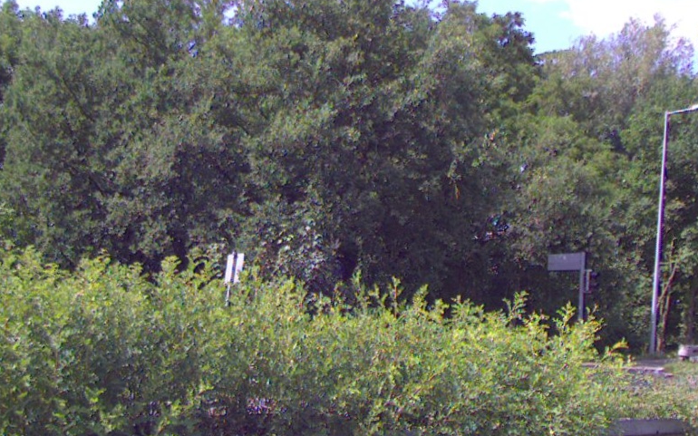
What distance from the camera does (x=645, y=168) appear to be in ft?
127

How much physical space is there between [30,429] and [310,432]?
4.42 ft

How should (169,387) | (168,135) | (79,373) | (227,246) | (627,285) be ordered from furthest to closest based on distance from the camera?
1. (627,285)
2. (168,135)
3. (227,246)
4. (169,387)
5. (79,373)

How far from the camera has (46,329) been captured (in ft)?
11.2

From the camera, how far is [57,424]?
3346 mm

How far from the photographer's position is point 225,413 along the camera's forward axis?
4106mm

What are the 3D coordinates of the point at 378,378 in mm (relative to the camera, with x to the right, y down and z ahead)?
(145, 795, 4597)

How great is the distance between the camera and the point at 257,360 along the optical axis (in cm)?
414

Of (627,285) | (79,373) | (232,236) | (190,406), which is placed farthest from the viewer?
(627,285)

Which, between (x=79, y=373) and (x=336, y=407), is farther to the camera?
(x=336, y=407)

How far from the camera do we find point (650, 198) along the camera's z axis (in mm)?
37063

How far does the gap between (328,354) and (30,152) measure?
22618mm

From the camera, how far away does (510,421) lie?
4714 millimetres

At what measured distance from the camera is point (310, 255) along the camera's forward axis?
65.7ft

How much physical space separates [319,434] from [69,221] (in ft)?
68.5

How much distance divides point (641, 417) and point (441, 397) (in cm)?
215

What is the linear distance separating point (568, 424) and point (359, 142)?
20.0 m

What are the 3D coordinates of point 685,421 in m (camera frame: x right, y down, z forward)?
(2.16, 1.28, 6.01)

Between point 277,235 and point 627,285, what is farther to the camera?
point 627,285

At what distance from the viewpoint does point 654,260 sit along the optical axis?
37.6 m

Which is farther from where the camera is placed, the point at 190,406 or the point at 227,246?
the point at 227,246

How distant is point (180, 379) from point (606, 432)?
2891 mm

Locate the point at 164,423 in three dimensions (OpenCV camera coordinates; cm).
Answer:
(-78, 84, 368)
